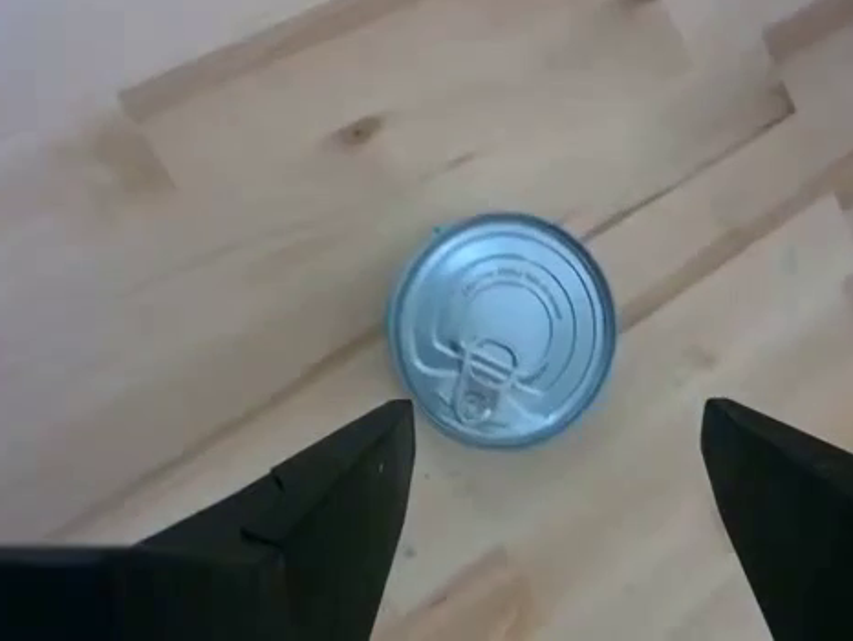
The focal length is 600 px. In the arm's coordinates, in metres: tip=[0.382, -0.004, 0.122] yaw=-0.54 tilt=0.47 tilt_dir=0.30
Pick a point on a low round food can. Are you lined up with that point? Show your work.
Low round food can: pixel (504, 330)
Spot straight below the gripper: (444, 370)
Error right in the picture ≈ 0.022 m
Error up in the picture ≈ 0.013 m
Picture right, in the arm's axes = (cos(yaw), sin(yaw)) = (cos(-0.54), sin(-0.54)) = (0.858, -0.514)
Picture up, in the arm's axes = (-sin(yaw), cos(yaw)) = (0.514, 0.858)
Move = error right * picture right + error up * picture up = 0.022 * (0.858, -0.514) + 0.013 * (0.514, 0.858) = (0.026, 0.000) m
Goal = tip + move = (0.382, -0.004) + (0.026, 0.000) = (0.408, -0.004) m
Distance to move = sqrt(0.026^2 + 0.000^2) = 0.026 m
Lined up (within 0.02 m)? 0.026 >= 0.02, so no
